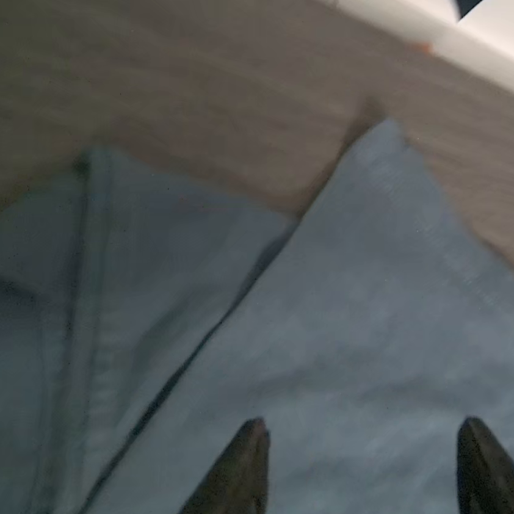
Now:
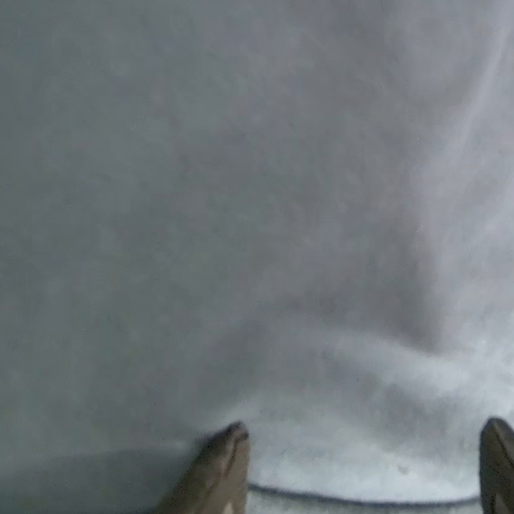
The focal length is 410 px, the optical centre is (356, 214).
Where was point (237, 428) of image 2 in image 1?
on the gripper
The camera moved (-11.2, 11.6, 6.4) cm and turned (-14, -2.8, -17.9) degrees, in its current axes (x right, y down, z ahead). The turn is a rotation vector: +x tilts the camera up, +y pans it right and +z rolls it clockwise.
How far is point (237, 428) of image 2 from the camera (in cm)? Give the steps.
In image 1: it moves with the camera, so can't triangulate
Depth ≈ 9.4 cm
